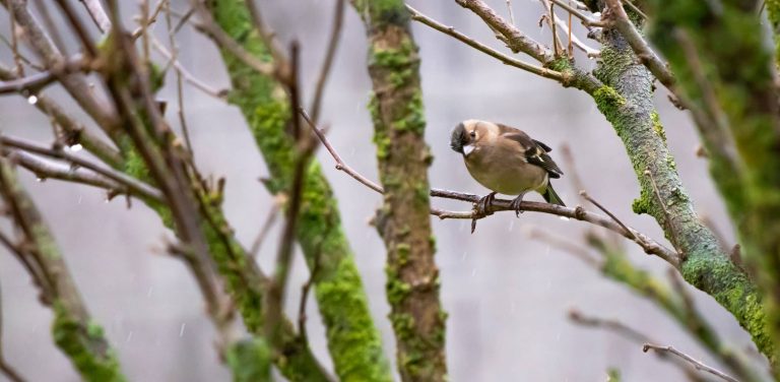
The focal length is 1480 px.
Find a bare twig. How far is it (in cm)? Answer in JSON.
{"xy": [293, 214], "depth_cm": 111.5}
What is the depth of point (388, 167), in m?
1.305
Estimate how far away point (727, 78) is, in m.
1.069
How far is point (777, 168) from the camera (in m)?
1.060
